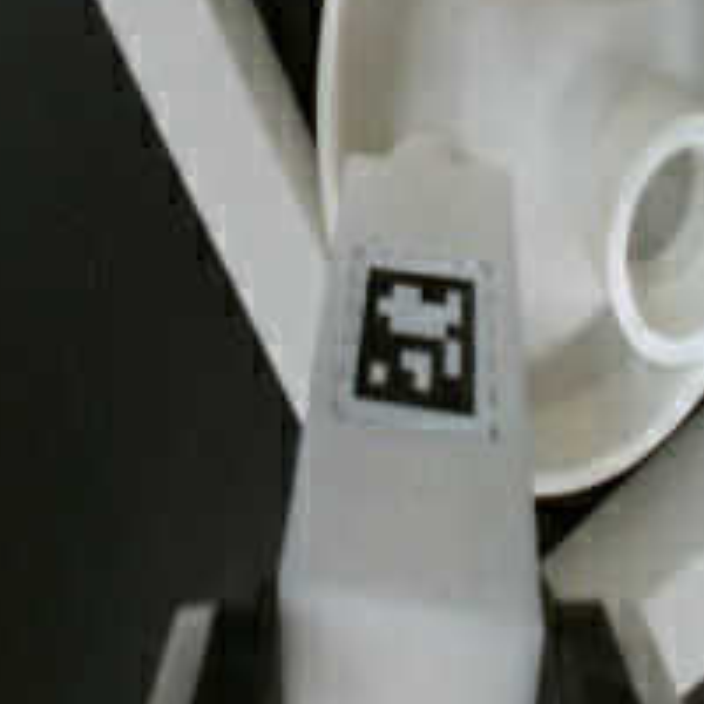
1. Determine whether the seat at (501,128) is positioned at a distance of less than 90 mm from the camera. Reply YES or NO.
NO
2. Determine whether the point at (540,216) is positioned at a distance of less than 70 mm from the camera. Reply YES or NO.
NO
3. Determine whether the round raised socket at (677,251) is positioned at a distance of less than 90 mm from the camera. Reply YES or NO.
NO
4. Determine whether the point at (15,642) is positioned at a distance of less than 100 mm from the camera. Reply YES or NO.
NO
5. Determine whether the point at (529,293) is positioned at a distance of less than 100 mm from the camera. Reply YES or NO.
NO
